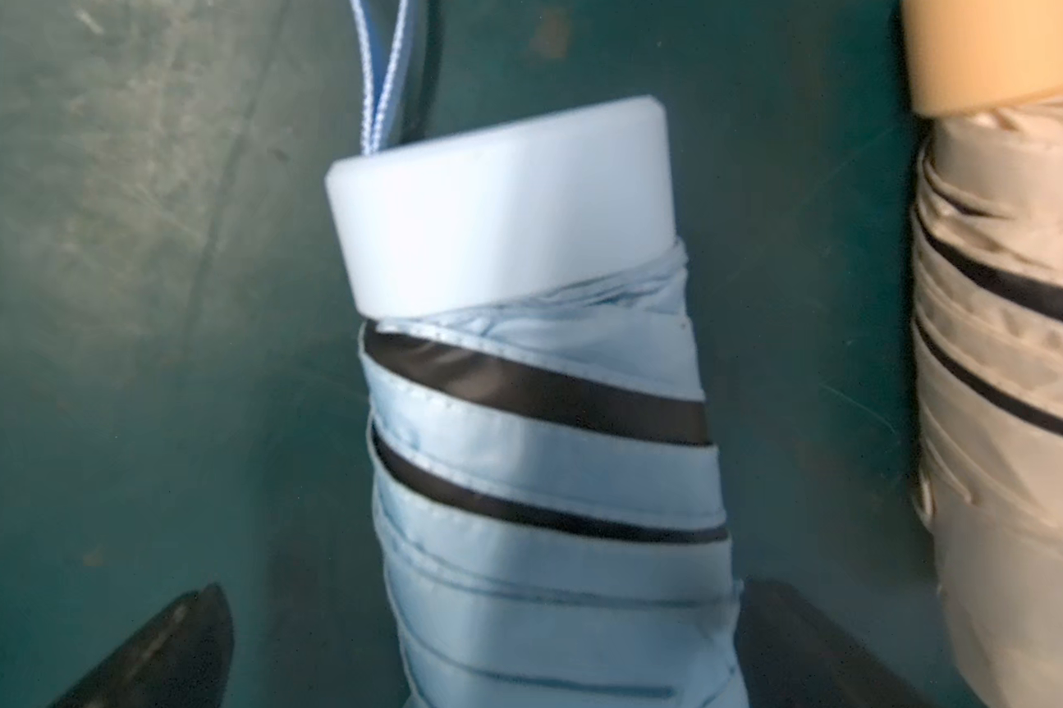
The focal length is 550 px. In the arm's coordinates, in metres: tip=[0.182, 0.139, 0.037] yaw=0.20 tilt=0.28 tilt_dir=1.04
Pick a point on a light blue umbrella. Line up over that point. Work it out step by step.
Light blue umbrella: pixel (542, 498)
Going straight down, the gripper lands at: (478, 638)
Offset right in the picture ≈ 0.008 m
Offset up in the picture ≈ 0.028 m
Picture right, in the arm's axes = (cos(yaw), sin(yaw)) = (cos(0.20), sin(0.20)) = (0.980, 0.199)
Picture up, in the arm's axes = (-sin(yaw), cos(yaw)) = (-0.199, 0.980)
Move = offset right * picture right + offset up * picture up = 0.008 * (0.980, 0.199) + 0.028 * (-0.199, 0.980) = (0.002, 0.029) m
Goal = tip + move = (0.182, 0.139) + (0.002, 0.029) = (0.184, 0.168) m
Distance to move = sqrt(0.002^2 + 0.029^2) = 0.029 m
Lined up before the move (within 0.02 m)? 0.029 >= 0.02, so no
